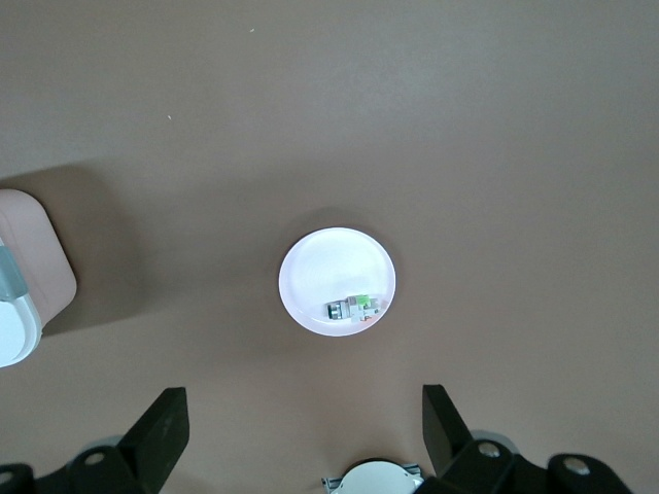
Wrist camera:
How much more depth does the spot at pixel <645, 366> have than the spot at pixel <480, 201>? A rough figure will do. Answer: about 0.09 m
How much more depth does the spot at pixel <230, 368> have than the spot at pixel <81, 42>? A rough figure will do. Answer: about 0.16 m
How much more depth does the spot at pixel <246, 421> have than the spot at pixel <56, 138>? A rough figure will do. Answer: about 0.15 m
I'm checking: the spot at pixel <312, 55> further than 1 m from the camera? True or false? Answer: false
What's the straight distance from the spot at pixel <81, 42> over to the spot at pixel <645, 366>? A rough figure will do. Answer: about 1.04 m
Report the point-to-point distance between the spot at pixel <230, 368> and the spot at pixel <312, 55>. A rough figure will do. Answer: about 0.52 m
